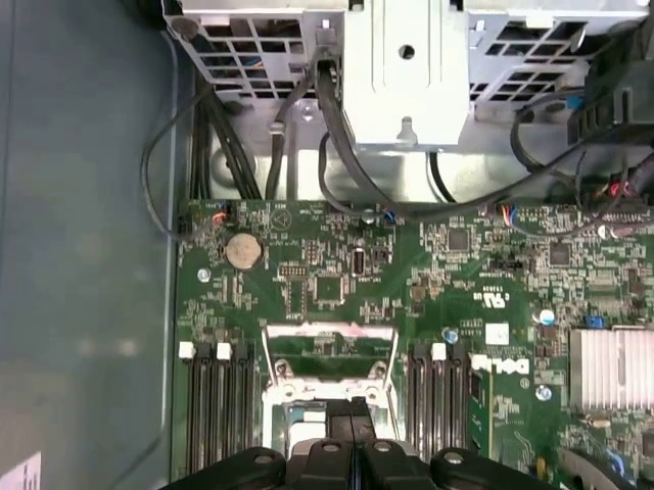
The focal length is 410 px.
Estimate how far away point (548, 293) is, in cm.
23.0
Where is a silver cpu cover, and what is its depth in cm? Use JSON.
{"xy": [611, 361], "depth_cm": 21.9}
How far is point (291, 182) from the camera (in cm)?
25.1
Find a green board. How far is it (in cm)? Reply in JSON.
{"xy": [345, 296], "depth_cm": 23.3}
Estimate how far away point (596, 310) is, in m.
0.229
